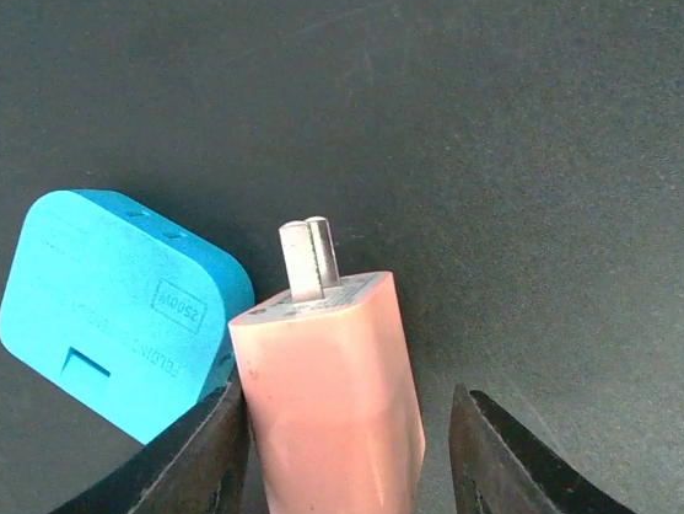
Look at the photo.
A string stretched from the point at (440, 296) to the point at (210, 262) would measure 5.8 centimetres.
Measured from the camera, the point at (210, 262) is 12.2 centimetres away.
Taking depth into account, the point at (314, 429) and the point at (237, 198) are 6.9 centimetres apart.
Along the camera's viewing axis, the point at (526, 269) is 11.1 centimetres out.
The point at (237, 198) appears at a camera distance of 13.1 centimetres.
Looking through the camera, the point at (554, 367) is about 11.2 centimetres away.
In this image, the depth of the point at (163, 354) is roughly 12.4 centimetres.
